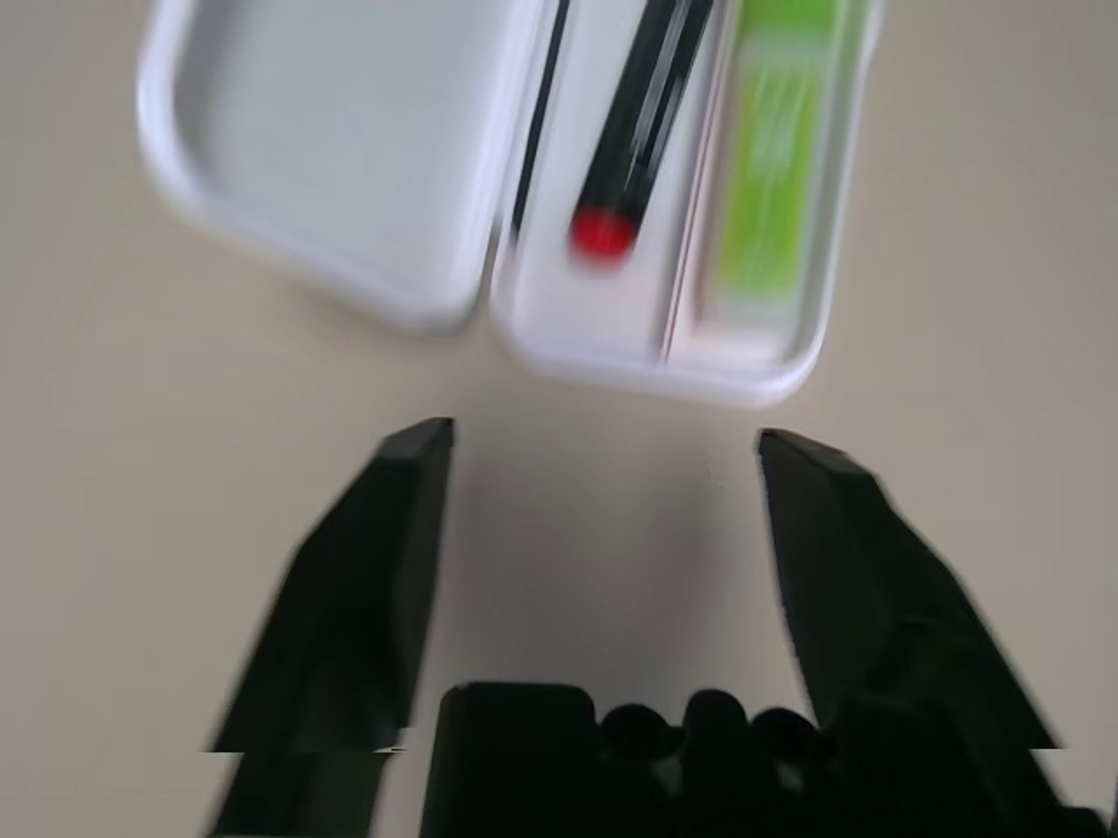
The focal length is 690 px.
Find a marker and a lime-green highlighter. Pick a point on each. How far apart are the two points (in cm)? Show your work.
Marker: at (612, 208), depth ≈ 17.8 cm
Lime-green highlighter: at (786, 48), depth ≈ 18.0 cm
Difference across the image ≈ 6.3 cm
Depth difference = 18.0 - 17.8 = 0.2 cm
Total distance = √(difference across the image² + depth difference²) = √(6.3² + 0.2²) = 6.3 cm
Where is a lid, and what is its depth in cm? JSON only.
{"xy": [381, 88], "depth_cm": 16.0}
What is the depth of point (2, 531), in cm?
20.5
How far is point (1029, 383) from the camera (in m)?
0.166
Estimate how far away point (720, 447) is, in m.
0.175
